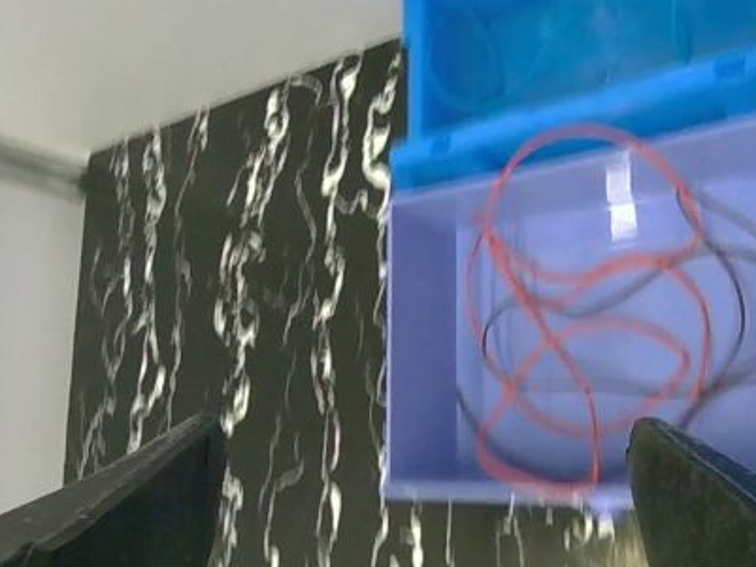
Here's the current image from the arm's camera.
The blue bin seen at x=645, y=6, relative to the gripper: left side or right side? Right
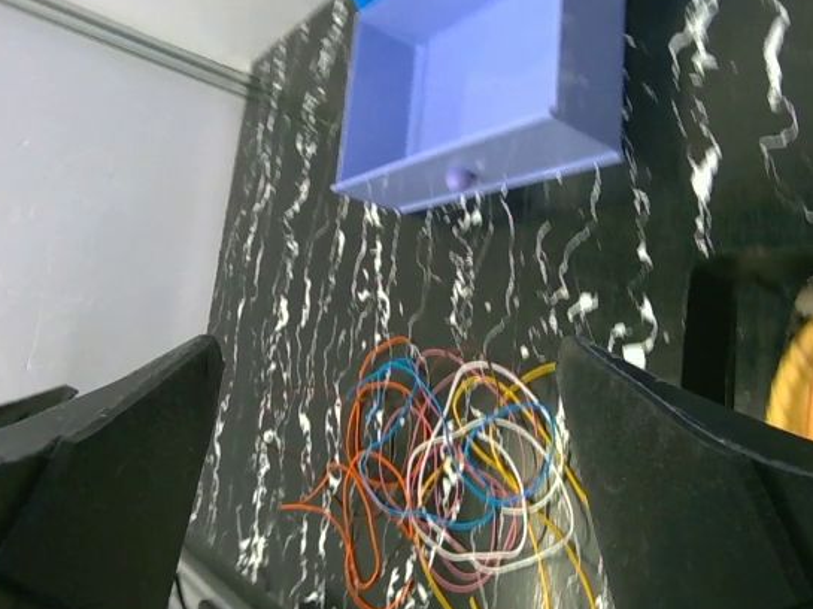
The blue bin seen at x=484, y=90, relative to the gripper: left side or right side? Right
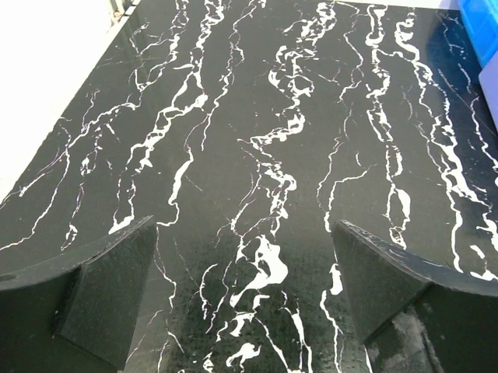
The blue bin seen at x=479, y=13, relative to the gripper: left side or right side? Right
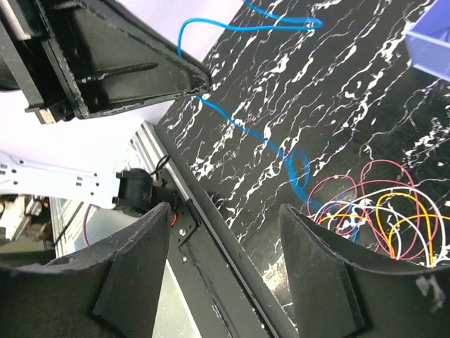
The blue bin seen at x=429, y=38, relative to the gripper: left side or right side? Right
